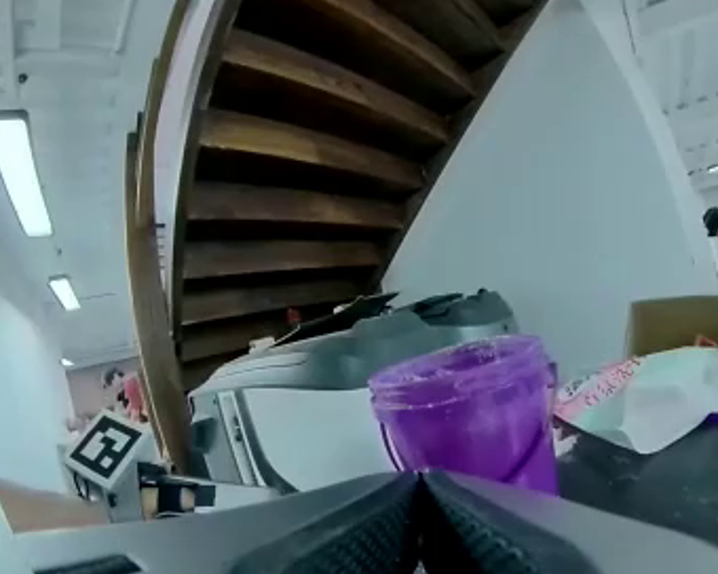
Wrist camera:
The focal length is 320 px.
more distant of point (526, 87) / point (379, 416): point (526, 87)
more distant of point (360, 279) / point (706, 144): point (706, 144)
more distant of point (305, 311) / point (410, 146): point (305, 311)
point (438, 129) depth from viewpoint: 5.1 feet
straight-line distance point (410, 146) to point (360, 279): 3.0 feet
